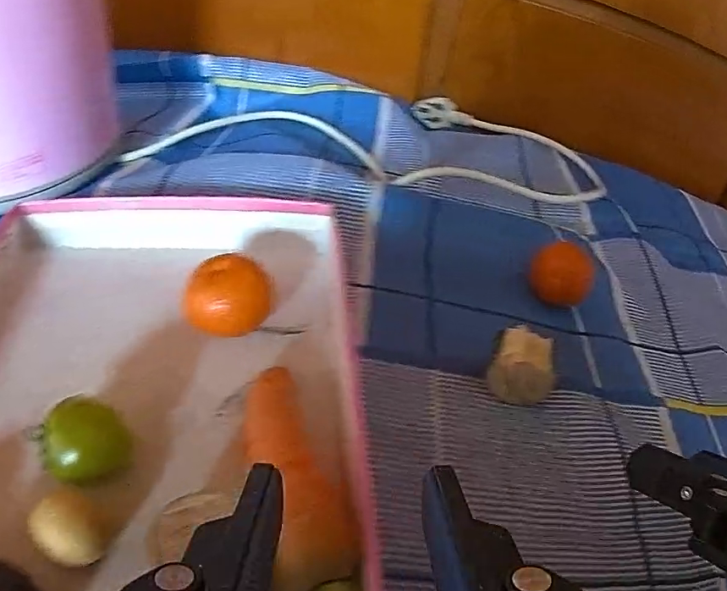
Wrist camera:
Give me the range from the camera to the spot at column 95, row 292. Tell me briefly.
Somewhere near 24.2 centimeters.
I'm trying to figure out if the spot at column 511, row 282 or the spot at column 432, row 385 is closer to the camera. Which? Tell me briefly.
The spot at column 432, row 385 is closer to the camera.
How far away from the viewer does the spot at column 615, row 284 sit? Tell me briefly.
Maybe 33.0 centimeters.
Could you estimate how far the spot at column 436, row 223 is from the camera? Tell me briefly.
That's 32.6 centimeters.
How far does the camera sit from the spot at column 112, row 380? Tell me briefly.
The spot at column 112, row 380 sits about 20.4 centimeters away.
